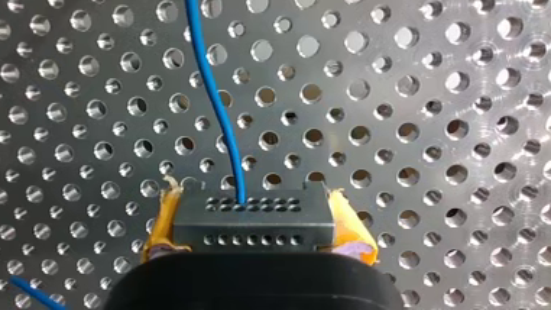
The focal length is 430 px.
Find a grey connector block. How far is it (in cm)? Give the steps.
Pixel: (284, 220)
Edges: (175, 217), (331, 217)
Size in pixels = 331 − 175 = 156 px
Actual size ≈ 4.3 cm
Distance from the camera = focal length × actual size / size in pixels = 430 × 4.3 / 156 = 11.9 cm
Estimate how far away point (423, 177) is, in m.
0.194
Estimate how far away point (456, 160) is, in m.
0.190
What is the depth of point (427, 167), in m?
0.193
